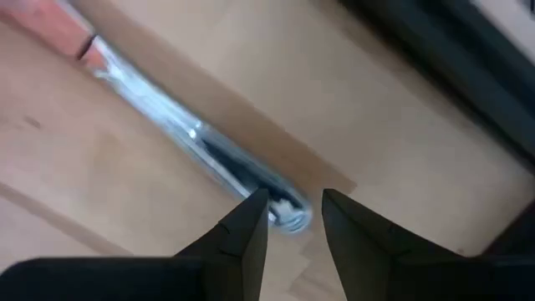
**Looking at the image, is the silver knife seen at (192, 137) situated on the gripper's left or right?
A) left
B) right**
A) left

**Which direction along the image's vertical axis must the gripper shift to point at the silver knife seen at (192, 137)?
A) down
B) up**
B) up

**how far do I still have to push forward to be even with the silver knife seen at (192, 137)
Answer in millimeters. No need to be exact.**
14 millimetres

